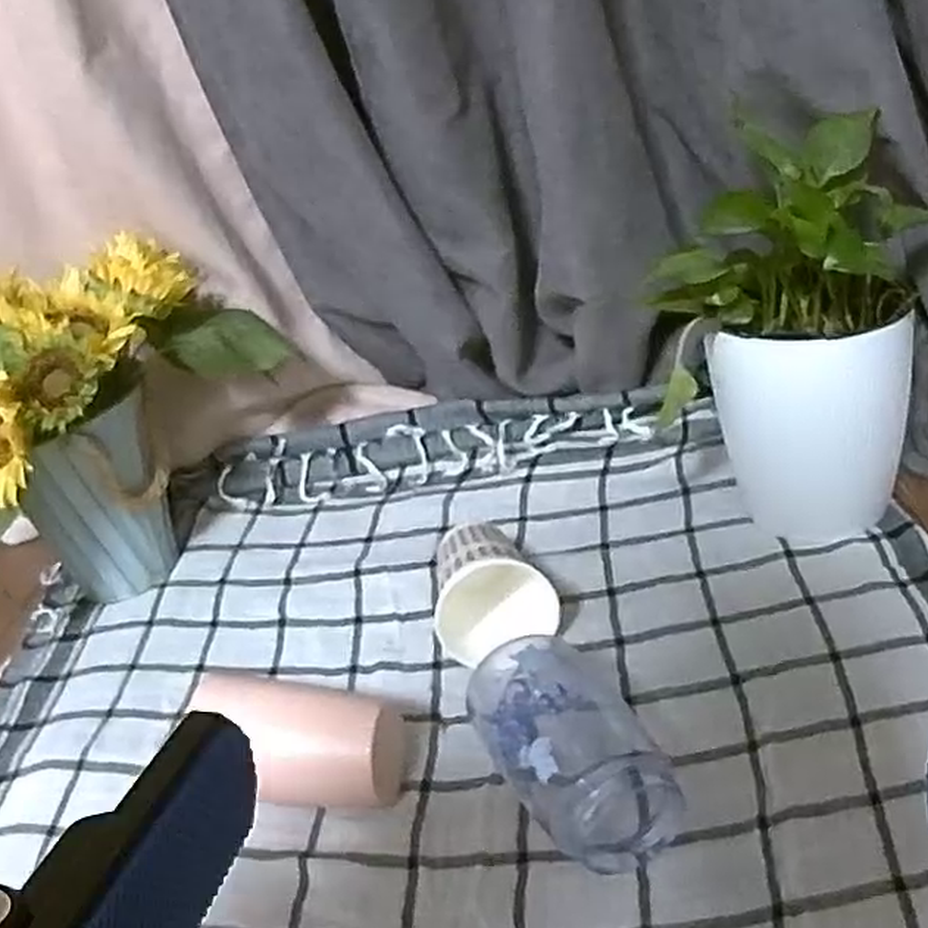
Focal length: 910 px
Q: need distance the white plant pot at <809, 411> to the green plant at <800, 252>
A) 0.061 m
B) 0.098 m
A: B) 0.098 m
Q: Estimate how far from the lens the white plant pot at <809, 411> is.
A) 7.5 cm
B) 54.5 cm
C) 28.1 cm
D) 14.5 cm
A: B) 54.5 cm
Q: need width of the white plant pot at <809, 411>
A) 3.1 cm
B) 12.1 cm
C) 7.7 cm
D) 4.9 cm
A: B) 12.1 cm
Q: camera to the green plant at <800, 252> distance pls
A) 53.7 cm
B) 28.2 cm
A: A) 53.7 cm
